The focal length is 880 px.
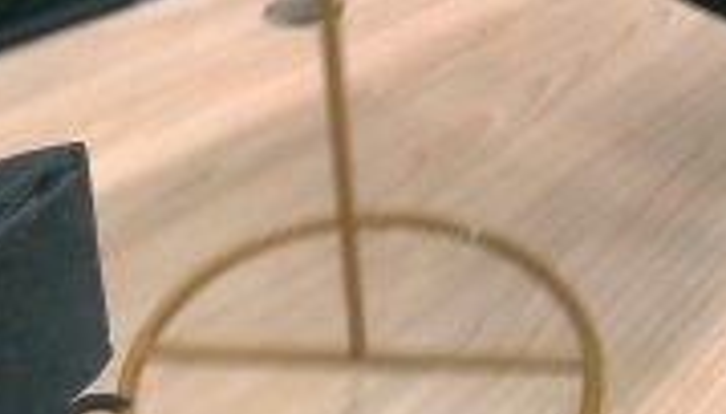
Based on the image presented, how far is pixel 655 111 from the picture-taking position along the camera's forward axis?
1.381 ft

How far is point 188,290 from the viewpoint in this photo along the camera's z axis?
33.6cm

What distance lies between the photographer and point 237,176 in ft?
1.322

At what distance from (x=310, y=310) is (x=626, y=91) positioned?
0.696 ft

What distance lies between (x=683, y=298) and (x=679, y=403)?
0.050m

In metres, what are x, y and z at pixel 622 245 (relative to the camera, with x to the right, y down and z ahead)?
(0.103, 0.015, 0.342)

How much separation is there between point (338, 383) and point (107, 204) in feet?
0.495

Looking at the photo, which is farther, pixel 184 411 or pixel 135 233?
pixel 135 233

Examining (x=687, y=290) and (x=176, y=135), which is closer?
(x=687, y=290)

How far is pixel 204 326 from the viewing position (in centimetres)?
32.4

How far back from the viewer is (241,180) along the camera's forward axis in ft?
1.308

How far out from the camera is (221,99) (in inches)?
18.18

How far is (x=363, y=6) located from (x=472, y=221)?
0.754 ft

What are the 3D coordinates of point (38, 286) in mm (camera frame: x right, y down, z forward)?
(-29, 7, 82)

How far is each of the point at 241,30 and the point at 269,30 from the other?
0.68 inches

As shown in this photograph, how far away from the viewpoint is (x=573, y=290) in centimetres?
32.4

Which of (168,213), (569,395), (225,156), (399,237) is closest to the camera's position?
(569,395)

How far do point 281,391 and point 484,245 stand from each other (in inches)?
3.97

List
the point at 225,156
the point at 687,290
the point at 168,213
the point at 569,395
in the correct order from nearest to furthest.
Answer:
the point at 569,395 → the point at 687,290 → the point at 168,213 → the point at 225,156

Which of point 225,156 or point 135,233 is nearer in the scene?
point 135,233

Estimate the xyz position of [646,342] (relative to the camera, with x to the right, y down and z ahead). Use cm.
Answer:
(9.9, 4.7, 30.0)

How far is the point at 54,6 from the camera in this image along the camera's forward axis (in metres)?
2.097

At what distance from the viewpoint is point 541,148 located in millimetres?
402
